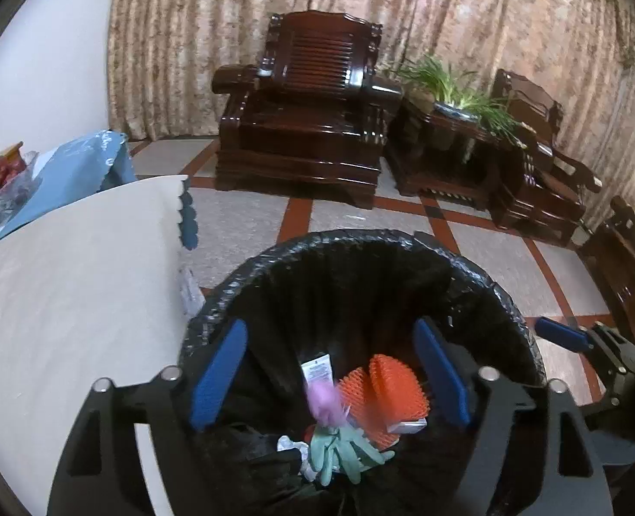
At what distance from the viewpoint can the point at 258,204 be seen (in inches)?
47.71

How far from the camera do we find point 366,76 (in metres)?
1.307

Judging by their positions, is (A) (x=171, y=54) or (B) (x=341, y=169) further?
(A) (x=171, y=54)

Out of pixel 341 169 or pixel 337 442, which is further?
pixel 341 169

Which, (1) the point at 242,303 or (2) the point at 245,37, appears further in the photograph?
(2) the point at 245,37

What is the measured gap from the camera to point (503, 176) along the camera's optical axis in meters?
1.272

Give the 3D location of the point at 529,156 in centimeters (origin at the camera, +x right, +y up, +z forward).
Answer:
(118.7, 57.0, 105.7)

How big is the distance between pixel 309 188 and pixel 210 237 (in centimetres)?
58.7

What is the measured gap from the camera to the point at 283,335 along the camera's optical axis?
28.6 cm

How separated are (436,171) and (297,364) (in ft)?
4.955

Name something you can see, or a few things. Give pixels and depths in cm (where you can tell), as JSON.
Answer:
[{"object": "white label", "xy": [317, 369], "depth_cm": 36.5}, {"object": "pale green glove", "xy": [341, 450], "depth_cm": 29.6}, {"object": "black bag", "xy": [363, 246], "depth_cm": 28.1}, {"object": "orange foam net", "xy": [388, 393]}, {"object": "cream cloth", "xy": [77, 281]}, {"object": "plant stand", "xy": [453, 143], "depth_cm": 170.2}]

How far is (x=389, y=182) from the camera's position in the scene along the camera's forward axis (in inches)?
59.38

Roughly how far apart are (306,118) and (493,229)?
1230 millimetres

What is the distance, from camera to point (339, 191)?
1363mm

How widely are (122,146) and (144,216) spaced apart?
690mm

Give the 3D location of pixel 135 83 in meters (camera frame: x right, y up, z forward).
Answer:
(-1.531, 1.424, 1.445)

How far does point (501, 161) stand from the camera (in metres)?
1.264

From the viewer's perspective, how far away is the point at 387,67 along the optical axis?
1.350 meters
